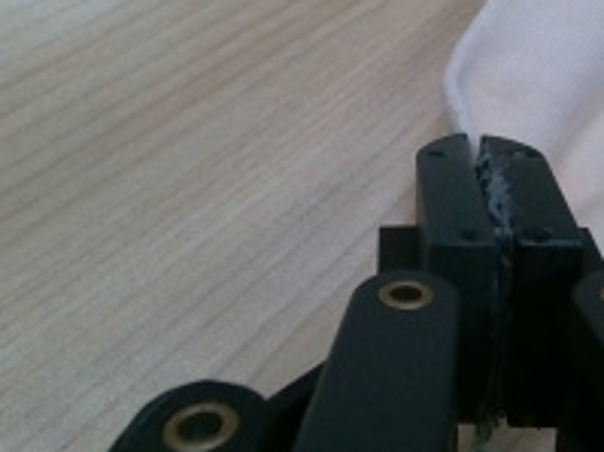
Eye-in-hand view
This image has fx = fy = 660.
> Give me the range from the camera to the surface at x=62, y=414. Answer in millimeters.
About 110 mm
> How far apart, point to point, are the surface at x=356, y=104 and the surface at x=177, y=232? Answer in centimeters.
About 4.3 cm
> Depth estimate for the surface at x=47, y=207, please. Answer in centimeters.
About 12.5 cm
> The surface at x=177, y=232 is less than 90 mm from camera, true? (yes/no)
No
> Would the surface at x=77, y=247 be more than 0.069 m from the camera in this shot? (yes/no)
Yes
